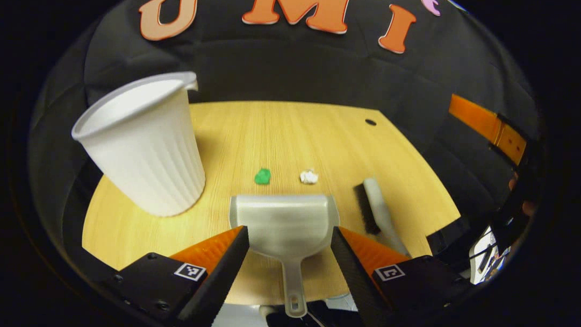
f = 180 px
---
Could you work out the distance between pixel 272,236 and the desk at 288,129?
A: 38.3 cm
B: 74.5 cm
A: 38.3 cm
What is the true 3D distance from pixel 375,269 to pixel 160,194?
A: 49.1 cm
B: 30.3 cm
B: 30.3 cm
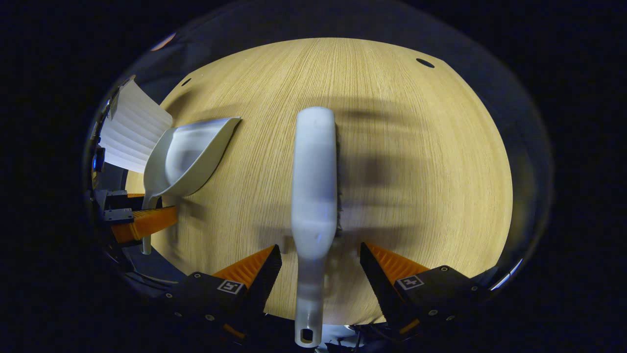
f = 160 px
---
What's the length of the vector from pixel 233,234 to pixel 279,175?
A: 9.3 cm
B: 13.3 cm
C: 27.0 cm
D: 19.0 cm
A: 9.3 cm
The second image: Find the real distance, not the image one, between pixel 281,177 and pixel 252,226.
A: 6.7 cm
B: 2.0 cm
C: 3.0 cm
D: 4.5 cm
A: 6.7 cm
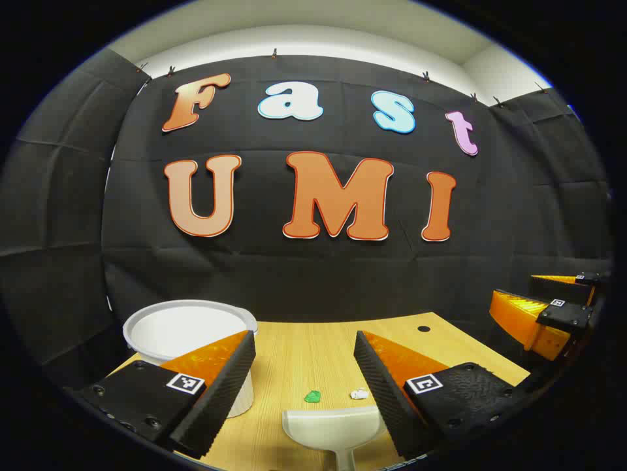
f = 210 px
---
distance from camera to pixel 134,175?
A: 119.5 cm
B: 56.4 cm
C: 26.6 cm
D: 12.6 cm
B: 56.4 cm
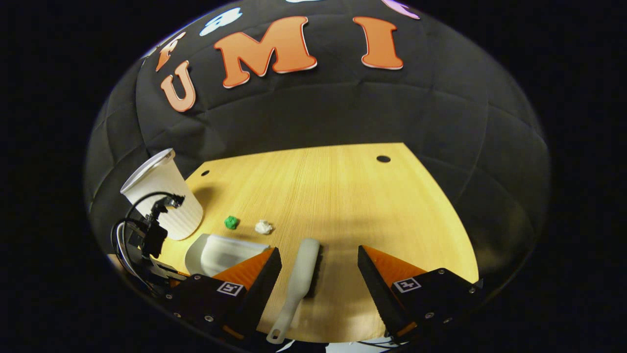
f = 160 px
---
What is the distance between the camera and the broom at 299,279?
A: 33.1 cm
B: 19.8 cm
B: 19.8 cm
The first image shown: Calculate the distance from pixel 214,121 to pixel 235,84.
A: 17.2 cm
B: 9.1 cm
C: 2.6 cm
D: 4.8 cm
A: 17.2 cm
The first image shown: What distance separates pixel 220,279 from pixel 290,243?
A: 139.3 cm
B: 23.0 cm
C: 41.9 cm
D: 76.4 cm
B: 23.0 cm
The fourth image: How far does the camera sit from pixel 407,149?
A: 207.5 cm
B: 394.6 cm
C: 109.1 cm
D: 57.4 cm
D: 57.4 cm
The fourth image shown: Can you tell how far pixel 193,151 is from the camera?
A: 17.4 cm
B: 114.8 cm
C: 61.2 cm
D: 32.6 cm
C: 61.2 cm
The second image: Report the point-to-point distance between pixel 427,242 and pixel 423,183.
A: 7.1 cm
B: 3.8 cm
A: 7.1 cm
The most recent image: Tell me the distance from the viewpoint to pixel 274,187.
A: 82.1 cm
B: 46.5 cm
B: 46.5 cm
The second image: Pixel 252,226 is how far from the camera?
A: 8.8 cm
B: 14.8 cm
B: 14.8 cm
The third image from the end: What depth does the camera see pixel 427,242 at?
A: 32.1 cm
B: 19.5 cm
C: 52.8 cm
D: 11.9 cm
D: 11.9 cm
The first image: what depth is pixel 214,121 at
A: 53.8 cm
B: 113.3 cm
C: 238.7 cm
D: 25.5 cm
A: 53.8 cm
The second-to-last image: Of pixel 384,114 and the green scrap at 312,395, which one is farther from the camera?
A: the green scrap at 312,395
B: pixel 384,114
B: pixel 384,114
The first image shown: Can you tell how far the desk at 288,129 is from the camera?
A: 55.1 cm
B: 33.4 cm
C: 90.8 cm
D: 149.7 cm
A: 55.1 cm
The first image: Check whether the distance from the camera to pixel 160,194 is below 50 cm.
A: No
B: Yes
B: Yes
